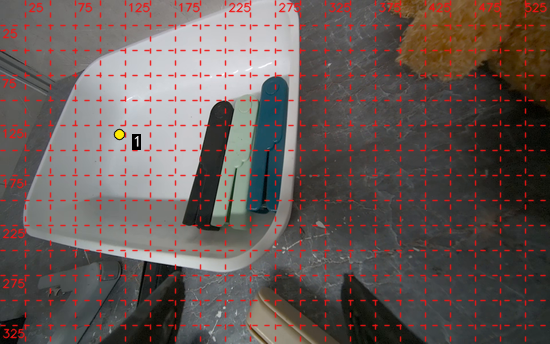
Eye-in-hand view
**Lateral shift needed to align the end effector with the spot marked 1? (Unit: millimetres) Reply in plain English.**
For the spot marked 1: 250 millimetres left.

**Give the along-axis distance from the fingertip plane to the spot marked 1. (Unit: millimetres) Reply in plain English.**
255 millimetres forward.

